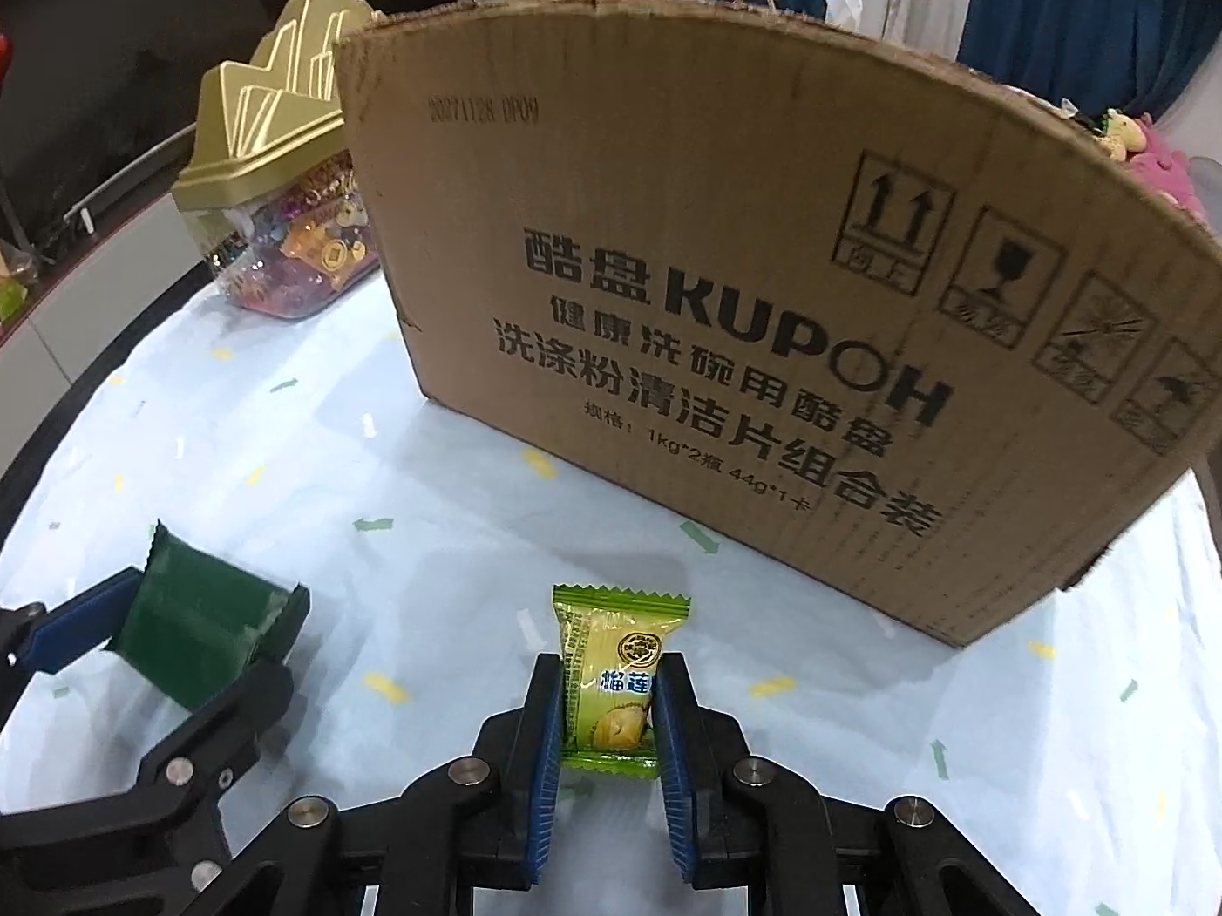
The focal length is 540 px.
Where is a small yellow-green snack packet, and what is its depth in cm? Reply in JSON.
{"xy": [612, 631], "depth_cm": 11.8}
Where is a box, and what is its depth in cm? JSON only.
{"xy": [806, 285], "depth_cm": 9.0}
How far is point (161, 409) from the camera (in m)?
0.22
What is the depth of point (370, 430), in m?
0.20
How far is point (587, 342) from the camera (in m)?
0.14
